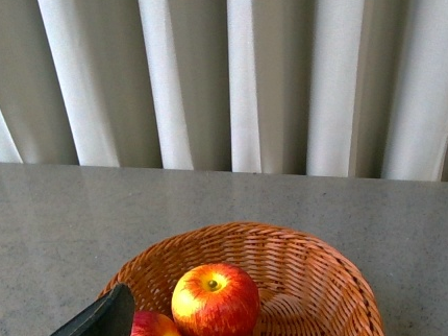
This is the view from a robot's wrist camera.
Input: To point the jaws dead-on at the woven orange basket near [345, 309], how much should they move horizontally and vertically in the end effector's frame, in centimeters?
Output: 6.6cm right, then 18.4cm down
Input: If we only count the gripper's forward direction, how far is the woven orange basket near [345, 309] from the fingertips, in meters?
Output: 0.192m
